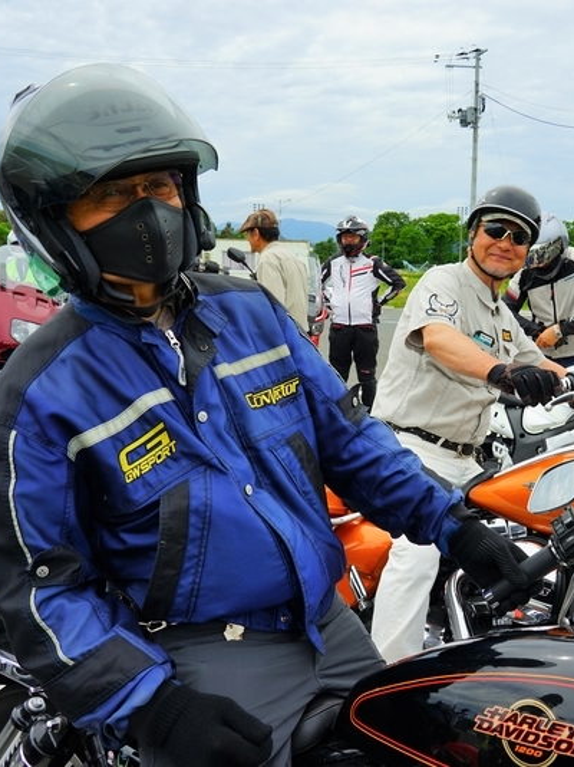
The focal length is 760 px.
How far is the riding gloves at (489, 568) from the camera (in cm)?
123.0
